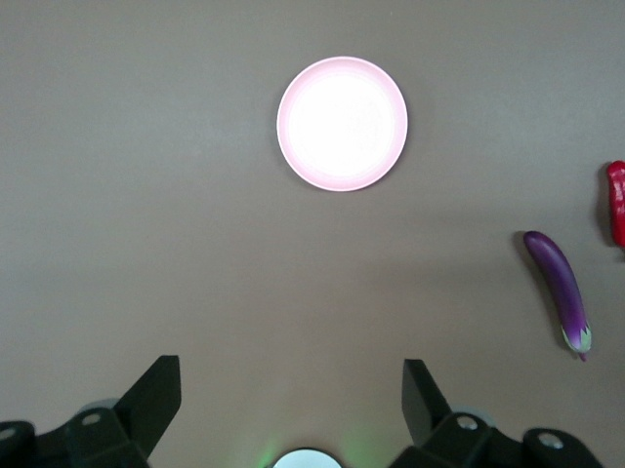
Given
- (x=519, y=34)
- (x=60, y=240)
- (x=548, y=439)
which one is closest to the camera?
(x=548, y=439)

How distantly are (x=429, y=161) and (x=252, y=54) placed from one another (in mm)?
323

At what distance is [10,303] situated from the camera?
689 mm

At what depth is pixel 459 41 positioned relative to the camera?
56.4cm

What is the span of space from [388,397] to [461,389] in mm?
131

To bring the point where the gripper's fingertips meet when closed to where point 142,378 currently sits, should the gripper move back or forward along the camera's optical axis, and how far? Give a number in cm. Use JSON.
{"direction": "back", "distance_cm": 3.4}

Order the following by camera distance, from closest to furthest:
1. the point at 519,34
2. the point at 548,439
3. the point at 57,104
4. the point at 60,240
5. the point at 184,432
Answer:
1. the point at 548,439
2. the point at 519,34
3. the point at 57,104
4. the point at 60,240
5. the point at 184,432

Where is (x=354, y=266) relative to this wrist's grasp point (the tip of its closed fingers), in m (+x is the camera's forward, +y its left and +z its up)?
(0.477, -0.075, 0.014)

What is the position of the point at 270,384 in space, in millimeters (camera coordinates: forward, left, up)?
(692, 82, -269)

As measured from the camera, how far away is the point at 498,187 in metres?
0.603

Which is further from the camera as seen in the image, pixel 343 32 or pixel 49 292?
pixel 49 292

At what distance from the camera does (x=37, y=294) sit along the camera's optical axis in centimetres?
68.2

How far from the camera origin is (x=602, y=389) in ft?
2.166

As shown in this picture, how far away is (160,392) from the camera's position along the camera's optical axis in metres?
0.133

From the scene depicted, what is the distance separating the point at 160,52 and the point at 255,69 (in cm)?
15.3

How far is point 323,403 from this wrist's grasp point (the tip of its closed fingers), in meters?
0.582

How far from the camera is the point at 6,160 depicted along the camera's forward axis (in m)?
0.637

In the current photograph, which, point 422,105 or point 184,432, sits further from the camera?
point 184,432

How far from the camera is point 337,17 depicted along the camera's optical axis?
1.858 ft

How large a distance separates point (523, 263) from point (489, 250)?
63mm

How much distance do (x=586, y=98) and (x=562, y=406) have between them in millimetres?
523

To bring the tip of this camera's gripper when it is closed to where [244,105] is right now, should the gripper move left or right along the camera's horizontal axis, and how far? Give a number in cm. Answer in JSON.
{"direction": "left", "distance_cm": 10.2}

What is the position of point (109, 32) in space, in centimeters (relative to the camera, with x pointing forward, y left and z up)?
(58.9, 32.3, 32.4)

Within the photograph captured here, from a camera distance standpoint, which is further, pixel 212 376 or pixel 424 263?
pixel 212 376

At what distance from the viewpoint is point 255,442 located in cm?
71.7

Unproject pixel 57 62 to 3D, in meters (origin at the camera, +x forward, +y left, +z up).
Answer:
(0.602, 0.415, 0.282)

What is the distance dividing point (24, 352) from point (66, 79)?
1.656 feet
